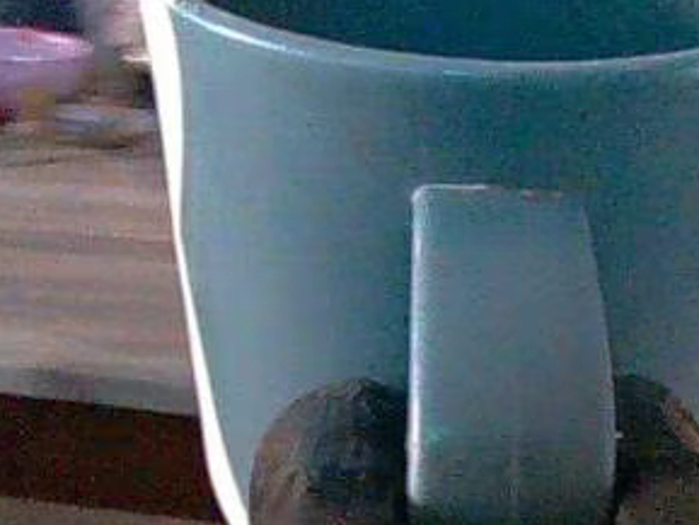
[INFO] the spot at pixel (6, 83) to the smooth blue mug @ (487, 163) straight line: 869 millimeters
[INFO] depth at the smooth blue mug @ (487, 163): 85 millimeters
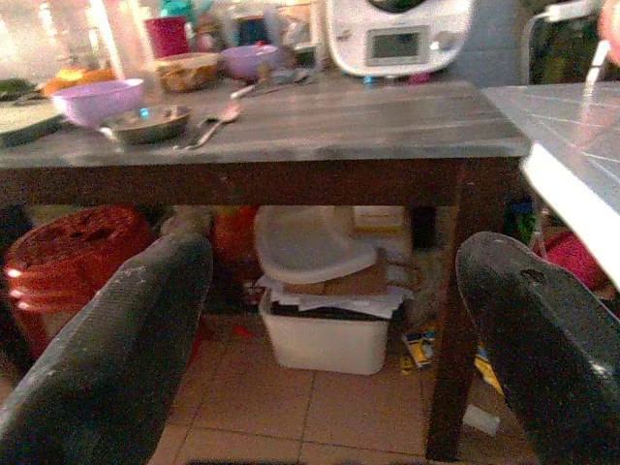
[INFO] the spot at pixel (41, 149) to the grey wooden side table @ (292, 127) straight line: 367 millimeters
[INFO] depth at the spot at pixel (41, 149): 566 millimeters
